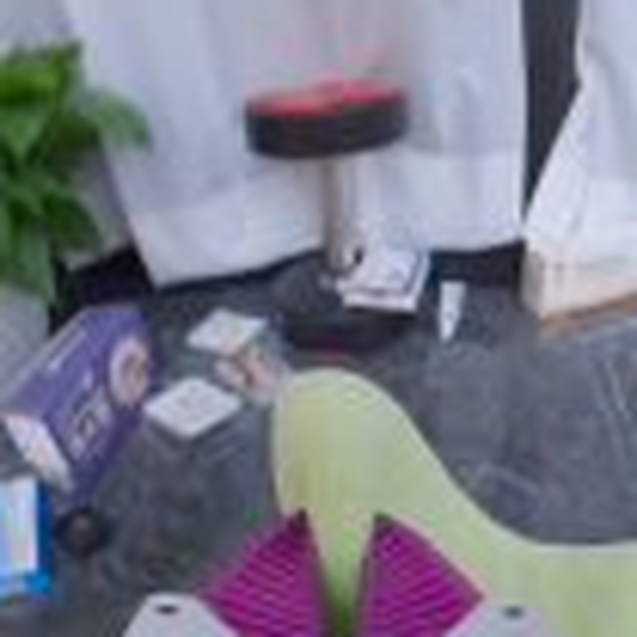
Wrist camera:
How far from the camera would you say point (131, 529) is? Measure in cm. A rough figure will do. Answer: 39 centimeters
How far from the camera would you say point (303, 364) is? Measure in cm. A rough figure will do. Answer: 56 centimeters
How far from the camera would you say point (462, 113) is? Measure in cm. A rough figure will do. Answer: 53 centimeters
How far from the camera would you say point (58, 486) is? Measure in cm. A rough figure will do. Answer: 43 centimeters
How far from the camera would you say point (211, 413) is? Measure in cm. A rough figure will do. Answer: 51 centimeters
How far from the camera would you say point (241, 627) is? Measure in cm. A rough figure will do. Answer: 9 centimeters
